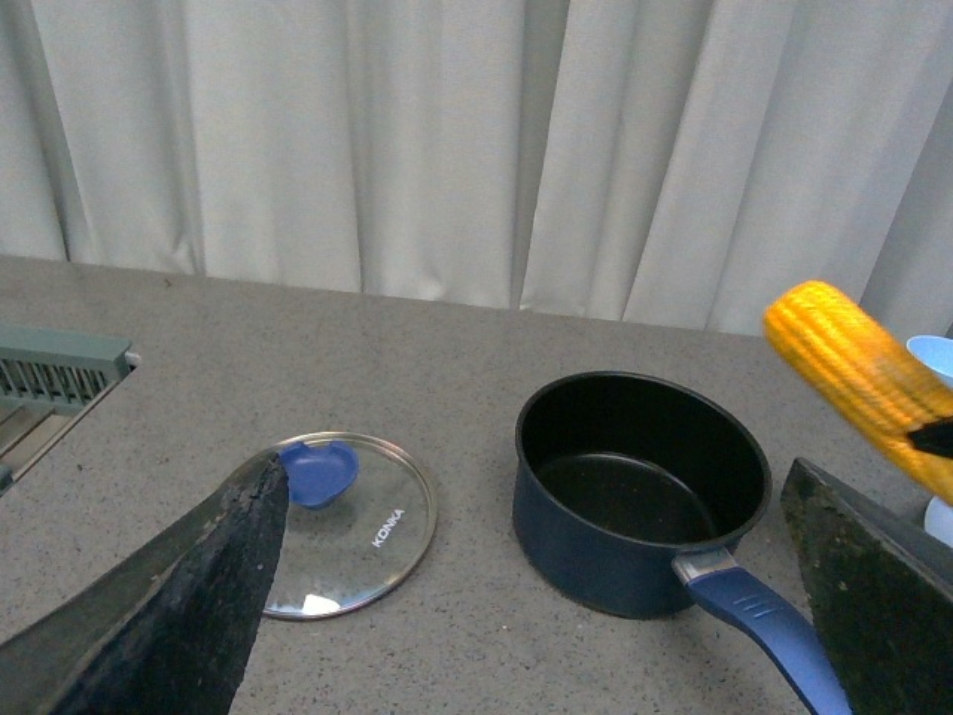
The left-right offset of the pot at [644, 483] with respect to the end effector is 128 mm to the right.
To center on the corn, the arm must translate right.
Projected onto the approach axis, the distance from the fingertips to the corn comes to 186 mm.
